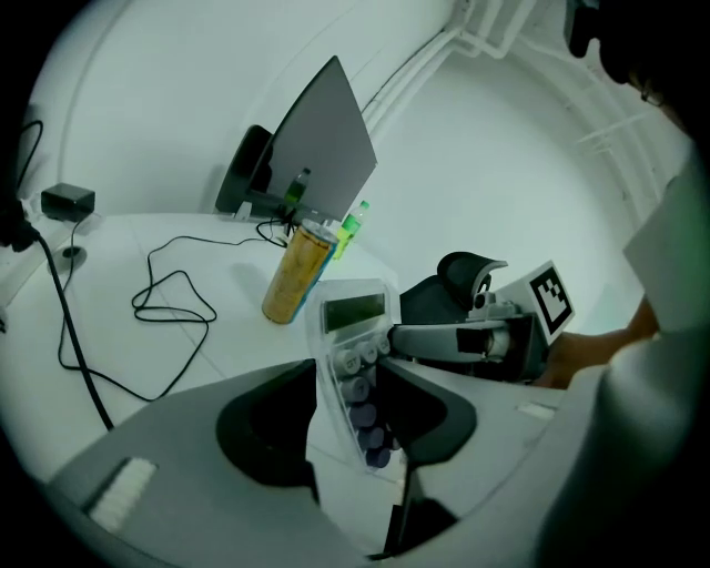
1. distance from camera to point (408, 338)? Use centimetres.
Its depth is about 12.8 centimetres.
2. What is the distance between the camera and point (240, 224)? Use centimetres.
It's about 40.9 centimetres away.
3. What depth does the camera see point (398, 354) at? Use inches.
Maybe 5.3 inches.
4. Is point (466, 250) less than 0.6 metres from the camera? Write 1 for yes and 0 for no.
0
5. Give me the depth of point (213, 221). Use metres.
I'd say 0.337 metres.
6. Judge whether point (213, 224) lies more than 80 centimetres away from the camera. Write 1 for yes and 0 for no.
0
